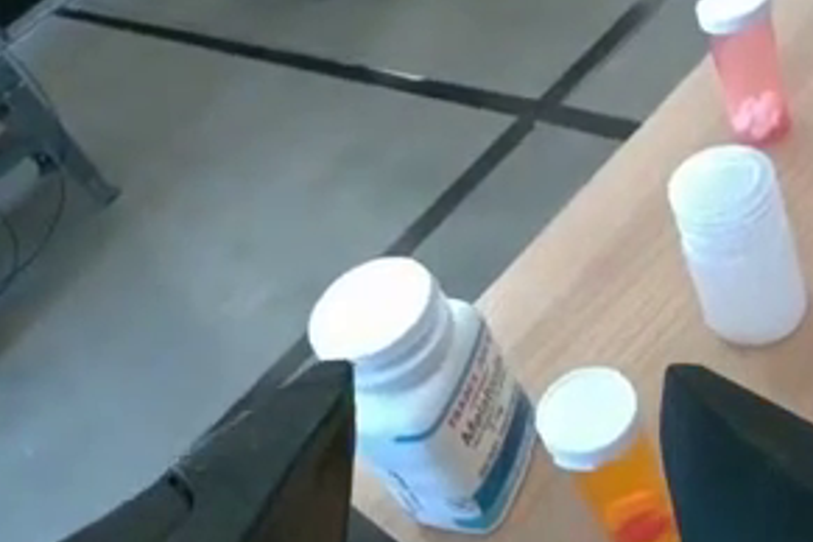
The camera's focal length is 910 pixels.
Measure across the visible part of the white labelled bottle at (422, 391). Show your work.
Real size ≈ 9.2 cm
Edge pixels: (352, 272), (500, 522)
Apparent size = √((500 - 352)² + (522 - 272)²) = 291 px
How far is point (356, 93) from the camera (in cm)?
283.3
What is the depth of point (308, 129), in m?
2.789
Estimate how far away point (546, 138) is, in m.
2.229
